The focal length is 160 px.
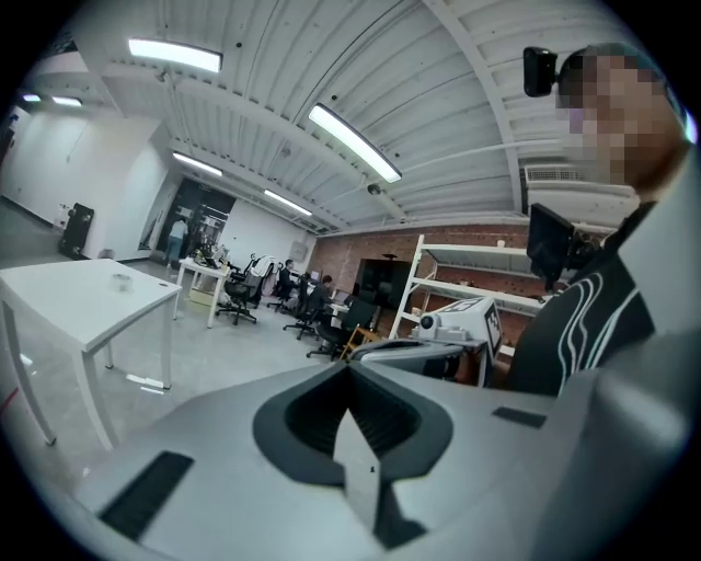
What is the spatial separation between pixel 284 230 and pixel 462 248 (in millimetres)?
4465

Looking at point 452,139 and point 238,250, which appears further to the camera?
point 238,250

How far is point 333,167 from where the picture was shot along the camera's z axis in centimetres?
207.3

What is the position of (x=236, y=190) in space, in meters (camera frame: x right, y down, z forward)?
(-2.992, -2.394, 3.545)

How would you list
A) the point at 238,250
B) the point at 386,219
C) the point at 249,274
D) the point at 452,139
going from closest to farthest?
the point at 452,139 → the point at 249,274 → the point at 386,219 → the point at 238,250

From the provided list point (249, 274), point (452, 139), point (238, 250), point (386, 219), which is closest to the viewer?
point (452, 139)

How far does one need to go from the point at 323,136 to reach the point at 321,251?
135.93 inches

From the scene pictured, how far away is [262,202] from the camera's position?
3968 millimetres

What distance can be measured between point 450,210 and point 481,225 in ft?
2.129

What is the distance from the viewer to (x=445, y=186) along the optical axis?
75.36 inches

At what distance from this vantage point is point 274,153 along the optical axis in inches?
88.18

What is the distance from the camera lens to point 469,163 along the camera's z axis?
1384 millimetres

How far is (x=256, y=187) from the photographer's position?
345.8 centimetres

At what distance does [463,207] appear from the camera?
214.6 centimetres

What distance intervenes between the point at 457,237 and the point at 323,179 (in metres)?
2.455

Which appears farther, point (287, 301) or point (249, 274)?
point (287, 301)

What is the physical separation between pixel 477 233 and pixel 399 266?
121.3cm

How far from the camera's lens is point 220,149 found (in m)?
2.195

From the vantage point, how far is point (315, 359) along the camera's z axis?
2056 millimetres

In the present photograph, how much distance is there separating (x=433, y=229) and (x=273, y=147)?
9.559 feet

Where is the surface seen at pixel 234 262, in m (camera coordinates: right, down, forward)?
(-3.155, -0.497, 4.022)

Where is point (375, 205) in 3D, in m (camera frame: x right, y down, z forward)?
(0.514, -1.489, 3.085)
